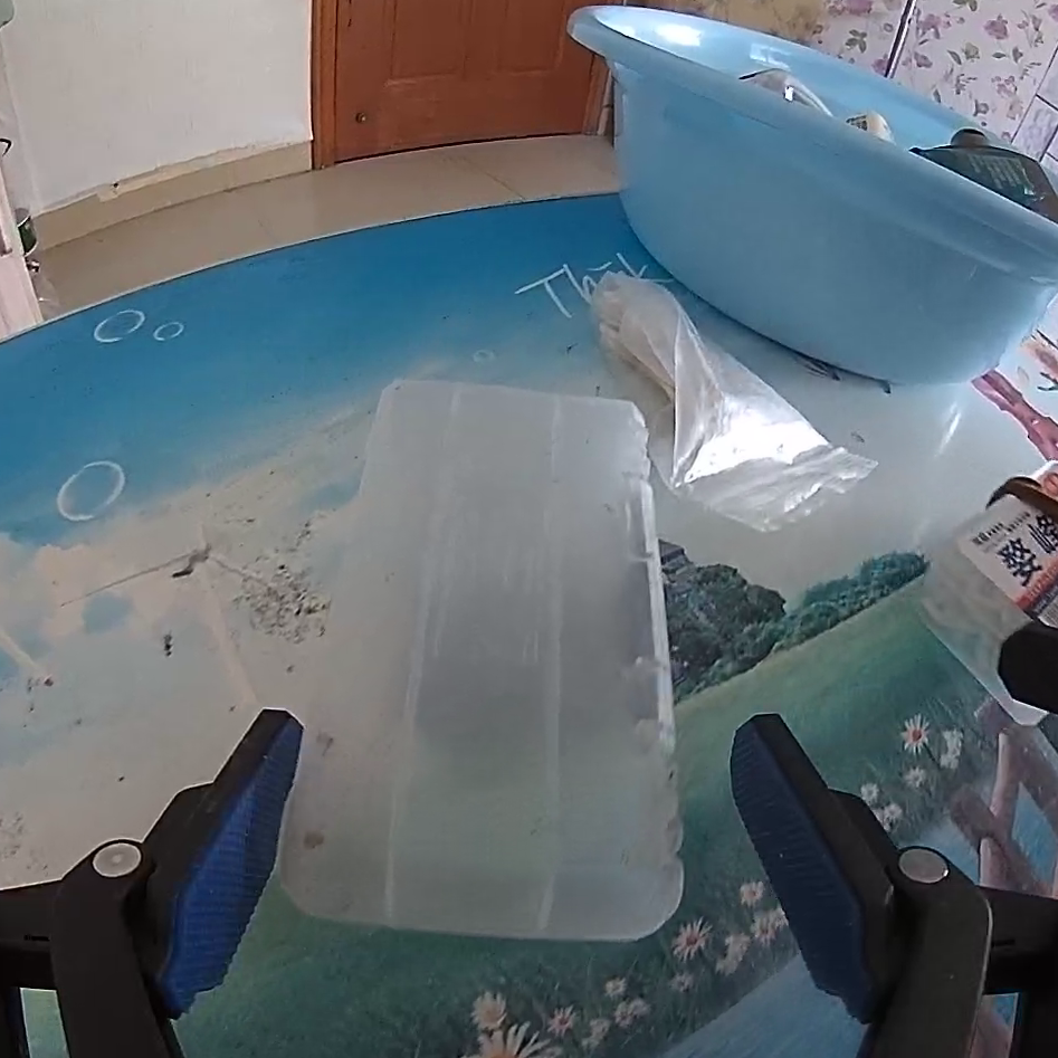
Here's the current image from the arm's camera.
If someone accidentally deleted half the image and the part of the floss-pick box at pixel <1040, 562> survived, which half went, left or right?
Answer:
left
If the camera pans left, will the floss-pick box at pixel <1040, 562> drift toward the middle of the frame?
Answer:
no
